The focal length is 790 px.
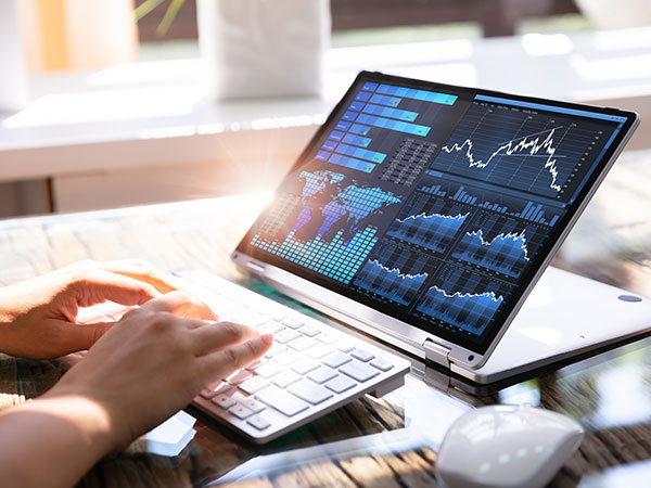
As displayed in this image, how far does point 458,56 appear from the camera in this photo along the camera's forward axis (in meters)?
2.09

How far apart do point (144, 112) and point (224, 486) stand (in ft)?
4.10

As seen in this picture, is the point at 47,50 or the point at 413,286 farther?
the point at 47,50

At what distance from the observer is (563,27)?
22.0ft

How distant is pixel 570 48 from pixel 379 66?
0.57 m

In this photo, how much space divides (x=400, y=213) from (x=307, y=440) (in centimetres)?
29

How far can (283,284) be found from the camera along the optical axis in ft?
2.84

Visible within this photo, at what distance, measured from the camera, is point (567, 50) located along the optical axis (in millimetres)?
2152

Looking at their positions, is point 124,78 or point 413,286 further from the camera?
point 124,78

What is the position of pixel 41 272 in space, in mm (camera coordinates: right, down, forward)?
(-350, 35, 977)

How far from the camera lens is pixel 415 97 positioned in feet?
2.88

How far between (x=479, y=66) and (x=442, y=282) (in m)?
1.36

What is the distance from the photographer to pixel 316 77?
1820 millimetres

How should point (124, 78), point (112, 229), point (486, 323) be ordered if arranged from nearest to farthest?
1. point (486, 323)
2. point (112, 229)
3. point (124, 78)

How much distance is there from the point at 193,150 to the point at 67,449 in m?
1.07

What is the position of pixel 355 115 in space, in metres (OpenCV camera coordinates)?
(0.04, -0.15, 0.93)

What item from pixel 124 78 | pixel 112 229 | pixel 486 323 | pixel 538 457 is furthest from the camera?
pixel 124 78

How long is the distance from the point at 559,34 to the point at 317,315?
1821 mm

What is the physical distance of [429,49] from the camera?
2191mm

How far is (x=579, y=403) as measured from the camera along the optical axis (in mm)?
645

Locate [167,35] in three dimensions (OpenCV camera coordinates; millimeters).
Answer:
(-979, -1295, 4910)

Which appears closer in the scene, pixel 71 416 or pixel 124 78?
pixel 71 416

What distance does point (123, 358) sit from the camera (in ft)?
2.02
